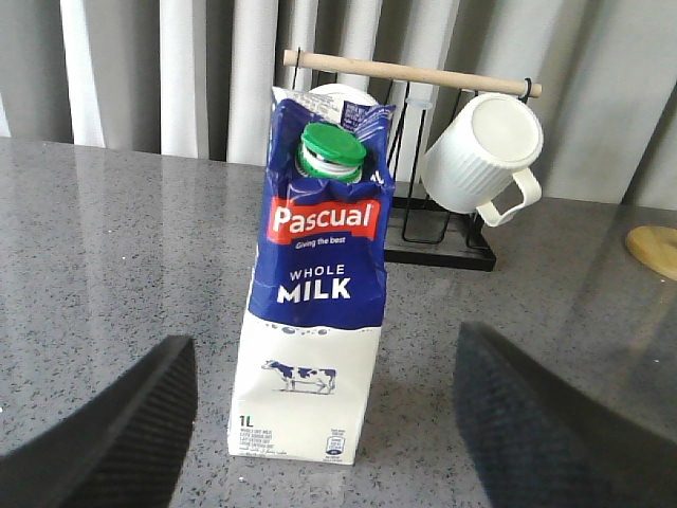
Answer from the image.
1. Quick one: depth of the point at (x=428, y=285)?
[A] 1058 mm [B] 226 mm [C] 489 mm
[C]
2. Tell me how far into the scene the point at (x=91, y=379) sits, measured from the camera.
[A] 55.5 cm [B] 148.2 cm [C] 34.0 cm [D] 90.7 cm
[C]
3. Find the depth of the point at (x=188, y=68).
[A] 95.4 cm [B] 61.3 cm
[B]
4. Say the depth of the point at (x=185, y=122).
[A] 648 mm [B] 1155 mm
[A]
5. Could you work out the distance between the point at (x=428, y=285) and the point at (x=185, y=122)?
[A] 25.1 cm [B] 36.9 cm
[B]
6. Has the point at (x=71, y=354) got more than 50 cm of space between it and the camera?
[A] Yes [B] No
[B]
